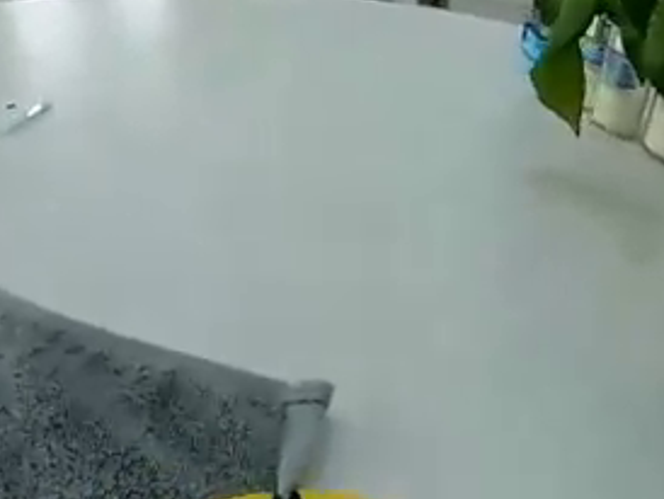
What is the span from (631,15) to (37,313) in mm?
314

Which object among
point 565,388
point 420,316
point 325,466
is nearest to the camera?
point 325,466

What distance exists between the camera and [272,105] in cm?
34.6

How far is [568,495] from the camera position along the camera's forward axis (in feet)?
0.437

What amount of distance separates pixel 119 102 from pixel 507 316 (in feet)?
0.976

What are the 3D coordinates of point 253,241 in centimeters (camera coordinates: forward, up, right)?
(21.9, 0.4, -3.4)

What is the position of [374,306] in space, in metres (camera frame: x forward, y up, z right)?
(0.193, -0.021, 0.016)

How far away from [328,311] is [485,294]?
6.7 centimetres

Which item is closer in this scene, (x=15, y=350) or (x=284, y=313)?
(x=15, y=350)

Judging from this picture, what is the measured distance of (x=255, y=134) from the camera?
30.4 centimetres

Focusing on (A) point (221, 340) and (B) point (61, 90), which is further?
(B) point (61, 90)

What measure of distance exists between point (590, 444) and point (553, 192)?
172mm

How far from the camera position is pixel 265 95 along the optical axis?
0.361 m

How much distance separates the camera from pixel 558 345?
0.185 metres

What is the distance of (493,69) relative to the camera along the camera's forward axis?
1.588 feet

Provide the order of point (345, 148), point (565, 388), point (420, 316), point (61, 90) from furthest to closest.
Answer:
1. point (61, 90)
2. point (345, 148)
3. point (420, 316)
4. point (565, 388)

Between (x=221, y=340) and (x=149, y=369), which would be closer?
(x=149, y=369)

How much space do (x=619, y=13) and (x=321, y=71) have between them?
0.827 ft

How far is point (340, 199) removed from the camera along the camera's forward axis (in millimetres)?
251

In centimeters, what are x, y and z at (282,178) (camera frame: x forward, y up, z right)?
(26.4, 3.7, -2.5)

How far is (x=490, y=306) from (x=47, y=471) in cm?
16.8

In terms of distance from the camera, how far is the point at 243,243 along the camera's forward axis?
217 millimetres

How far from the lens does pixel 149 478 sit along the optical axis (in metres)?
0.118
